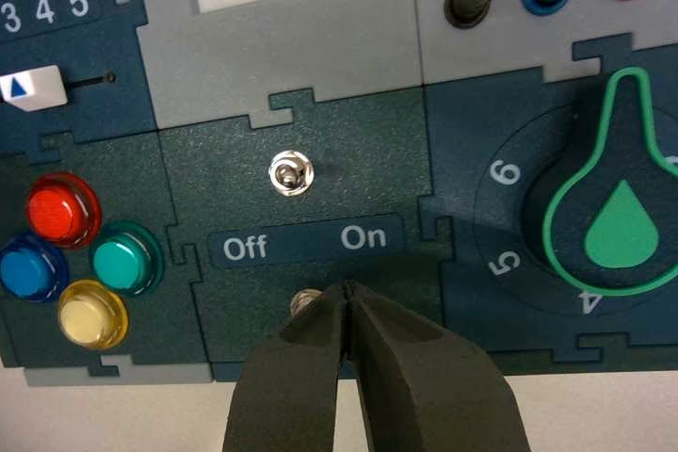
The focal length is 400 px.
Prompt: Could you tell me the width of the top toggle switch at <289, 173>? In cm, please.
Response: 1.7 cm

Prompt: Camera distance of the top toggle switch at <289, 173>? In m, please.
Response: 0.147 m

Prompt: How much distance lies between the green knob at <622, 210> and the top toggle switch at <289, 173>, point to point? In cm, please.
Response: 10.4 cm

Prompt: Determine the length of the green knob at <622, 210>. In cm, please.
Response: 5.4 cm

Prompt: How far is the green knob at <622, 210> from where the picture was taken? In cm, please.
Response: 11.2 cm

